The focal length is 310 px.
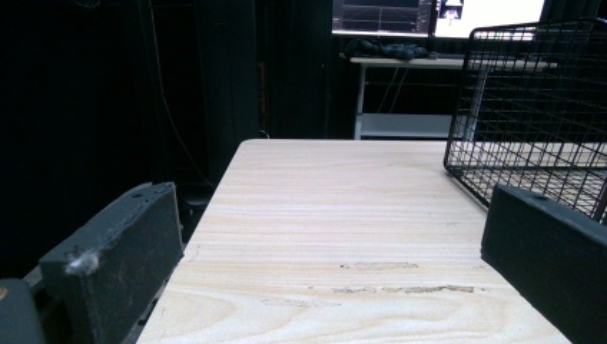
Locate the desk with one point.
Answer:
(344,208)

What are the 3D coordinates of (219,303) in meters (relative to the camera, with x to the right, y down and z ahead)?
(-0.054, 0.084, 0.198)

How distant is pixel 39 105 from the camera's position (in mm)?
852

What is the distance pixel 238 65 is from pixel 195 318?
1.428m

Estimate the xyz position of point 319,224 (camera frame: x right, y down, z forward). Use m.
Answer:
(0.015, 0.048, 0.287)

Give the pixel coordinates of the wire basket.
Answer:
(537,108)

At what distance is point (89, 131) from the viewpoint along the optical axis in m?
1.052

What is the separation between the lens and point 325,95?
5.414 ft

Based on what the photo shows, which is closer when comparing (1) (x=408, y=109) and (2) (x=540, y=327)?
(2) (x=540, y=327)

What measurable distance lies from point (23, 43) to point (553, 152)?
3.944ft

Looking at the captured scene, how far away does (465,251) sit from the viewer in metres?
0.253

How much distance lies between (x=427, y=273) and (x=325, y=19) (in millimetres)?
1557

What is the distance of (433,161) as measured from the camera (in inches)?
17.60

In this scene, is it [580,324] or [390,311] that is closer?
[580,324]

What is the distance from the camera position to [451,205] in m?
0.326

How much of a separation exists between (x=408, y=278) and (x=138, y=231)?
0.660 ft

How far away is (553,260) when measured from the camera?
6.6 cm

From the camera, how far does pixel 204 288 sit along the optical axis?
209mm
